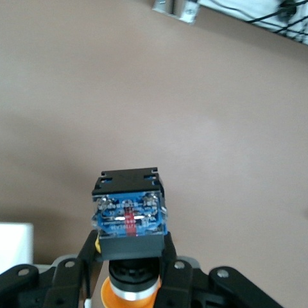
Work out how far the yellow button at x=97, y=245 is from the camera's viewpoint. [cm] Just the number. 14.1
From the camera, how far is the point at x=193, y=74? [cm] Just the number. 49.3
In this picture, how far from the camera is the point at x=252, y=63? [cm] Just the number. 49.2
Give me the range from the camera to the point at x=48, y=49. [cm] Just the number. 50.0
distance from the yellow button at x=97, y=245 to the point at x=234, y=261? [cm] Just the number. 42.2
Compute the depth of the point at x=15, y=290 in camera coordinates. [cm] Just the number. 9.8
